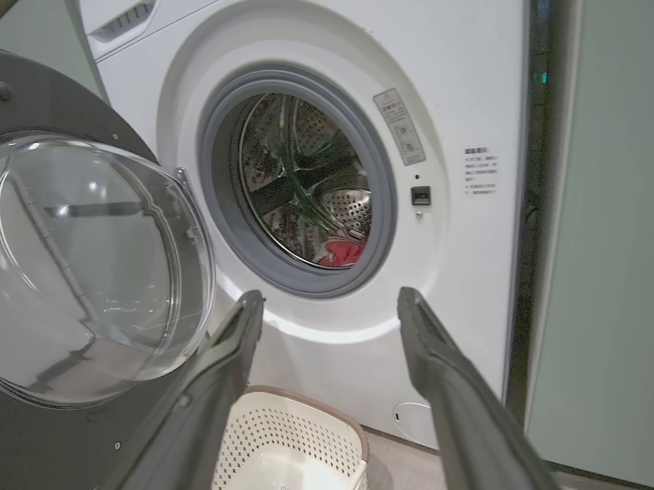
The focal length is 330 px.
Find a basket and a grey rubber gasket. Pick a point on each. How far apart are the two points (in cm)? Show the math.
Basket: pixel (293, 448), depth ≈ 62.0 cm
Grey rubber gasket: pixel (302, 280), depth ≈ 56.6 cm
Gap across the image ≈ 32.2 cm
Depth gap = 62.0 − 56.6 = 5.4 cm
Distance = √(gap across the image² + depth gap²) = √(32.2² + 5.4²) = 32.6 cm
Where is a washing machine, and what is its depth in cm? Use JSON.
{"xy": [332, 109], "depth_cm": 37.9}
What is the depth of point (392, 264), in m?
0.449
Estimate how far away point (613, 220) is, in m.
0.297
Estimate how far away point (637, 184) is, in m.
0.276
